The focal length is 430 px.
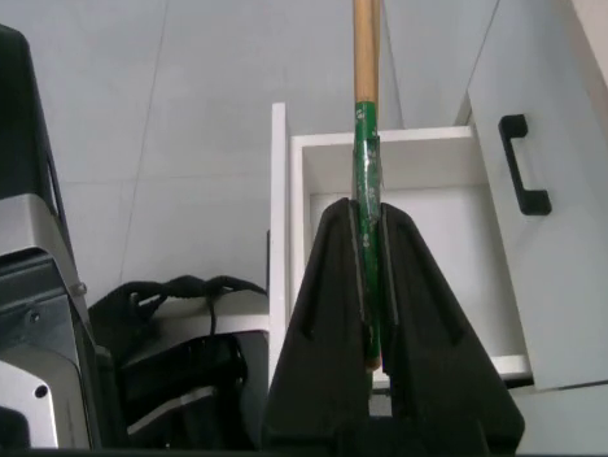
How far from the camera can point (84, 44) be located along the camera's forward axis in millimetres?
1511

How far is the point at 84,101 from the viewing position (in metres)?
1.398

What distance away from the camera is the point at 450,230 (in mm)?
659

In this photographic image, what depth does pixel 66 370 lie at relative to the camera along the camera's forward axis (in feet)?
1.015

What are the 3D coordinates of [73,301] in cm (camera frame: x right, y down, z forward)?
(-17.5, 5.6, 33.6)

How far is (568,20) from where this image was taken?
0.929 ft

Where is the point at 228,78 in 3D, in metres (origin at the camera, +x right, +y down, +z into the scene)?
(-0.232, -0.466, 1.337)

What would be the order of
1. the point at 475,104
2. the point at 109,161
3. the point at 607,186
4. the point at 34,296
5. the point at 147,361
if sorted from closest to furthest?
the point at 607,186 → the point at 34,296 → the point at 475,104 → the point at 147,361 → the point at 109,161

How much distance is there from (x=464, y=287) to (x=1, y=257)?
0.548m

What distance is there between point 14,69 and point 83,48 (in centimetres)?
129.2

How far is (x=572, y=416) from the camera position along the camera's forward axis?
32.1 cm

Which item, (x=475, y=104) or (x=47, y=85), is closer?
(x=475, y=104)

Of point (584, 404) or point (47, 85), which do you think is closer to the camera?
point (584, 404)

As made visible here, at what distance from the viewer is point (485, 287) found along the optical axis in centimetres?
61.5

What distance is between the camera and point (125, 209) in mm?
1210

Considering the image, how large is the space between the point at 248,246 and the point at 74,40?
3.429 feet

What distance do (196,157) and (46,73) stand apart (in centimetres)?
68.6

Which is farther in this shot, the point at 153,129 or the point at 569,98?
the point at 153,129

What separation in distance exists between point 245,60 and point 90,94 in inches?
20.27

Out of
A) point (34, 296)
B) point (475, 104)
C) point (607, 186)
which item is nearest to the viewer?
point (607, 186)

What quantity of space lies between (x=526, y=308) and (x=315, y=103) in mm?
974

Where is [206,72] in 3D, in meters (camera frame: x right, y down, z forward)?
(-0.305, -0.495, 1.363)

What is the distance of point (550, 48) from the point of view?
30.9 centimetres
